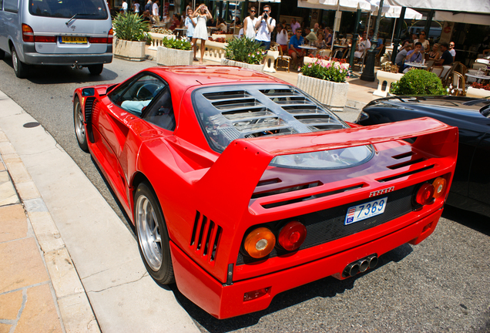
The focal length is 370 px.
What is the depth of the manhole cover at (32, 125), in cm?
590.0
